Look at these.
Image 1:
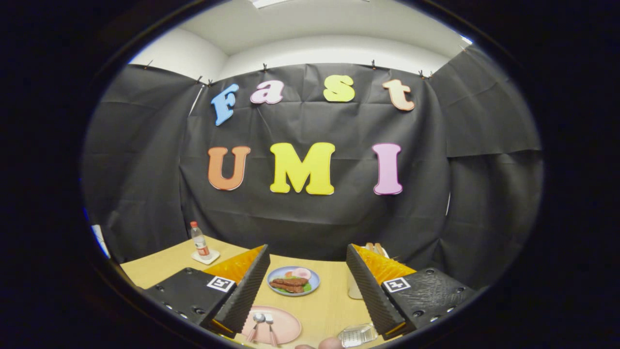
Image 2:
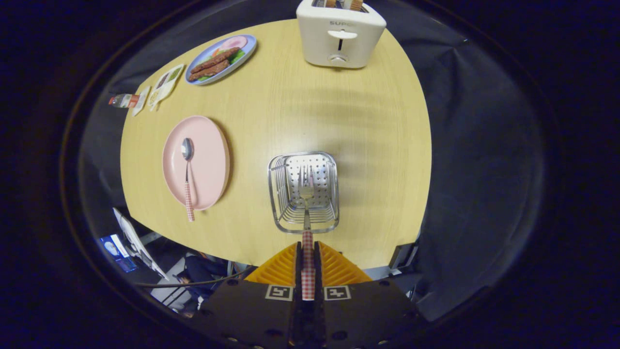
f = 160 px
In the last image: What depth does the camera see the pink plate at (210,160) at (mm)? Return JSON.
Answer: {"result_mm": 255}
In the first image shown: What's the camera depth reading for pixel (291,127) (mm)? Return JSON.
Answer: {"result_mm": 825}
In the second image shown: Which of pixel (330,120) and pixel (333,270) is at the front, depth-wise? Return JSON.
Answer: {"result": "pixel (333,270)"}
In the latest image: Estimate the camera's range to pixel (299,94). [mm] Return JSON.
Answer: {"result_mm": 241}
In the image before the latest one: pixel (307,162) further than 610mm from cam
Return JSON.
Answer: {"result": true}
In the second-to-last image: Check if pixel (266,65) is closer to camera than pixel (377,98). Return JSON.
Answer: {"result": false}
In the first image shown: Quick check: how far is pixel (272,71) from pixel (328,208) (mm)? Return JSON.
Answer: {"result_mm": 1182}
